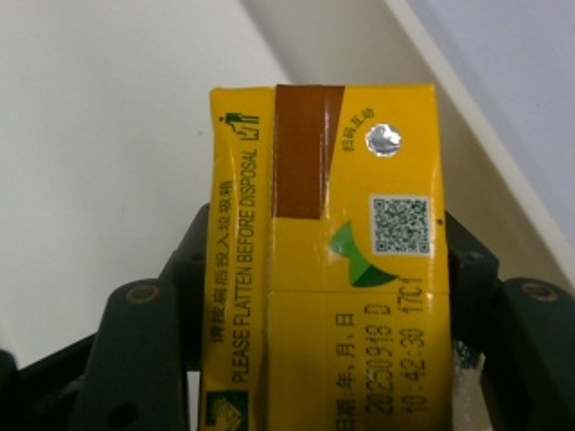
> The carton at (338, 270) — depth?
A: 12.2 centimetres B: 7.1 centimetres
B
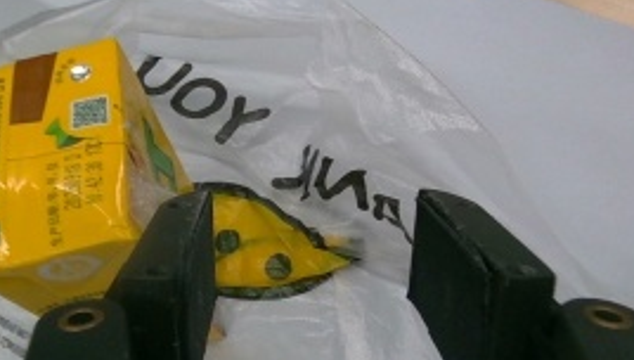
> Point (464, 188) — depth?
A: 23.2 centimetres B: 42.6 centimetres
A
